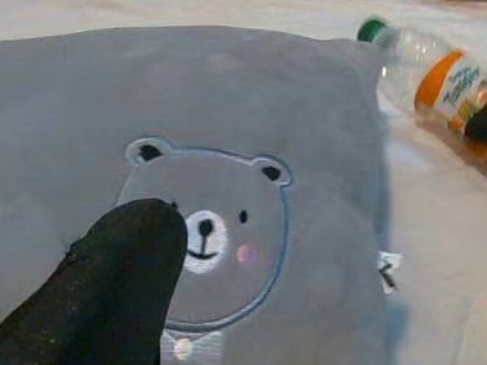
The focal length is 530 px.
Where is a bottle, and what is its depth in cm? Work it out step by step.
Pixel: (432, 80)
Edge pixels: (424, 128), (474, 61)
Span in pixels = √((474 − 424)² + (128 − 61)²) = 84 px
True span ≈ 6.0 cm
Depth = focal length × true span ÷ span in pixels = 530 × 6.0 ÷ 84 = 37.9 cm
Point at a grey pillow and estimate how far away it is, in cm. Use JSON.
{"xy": [244, 126], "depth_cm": 25.9}
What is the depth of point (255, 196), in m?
0.239
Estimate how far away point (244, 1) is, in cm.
60.2
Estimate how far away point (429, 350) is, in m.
0.319
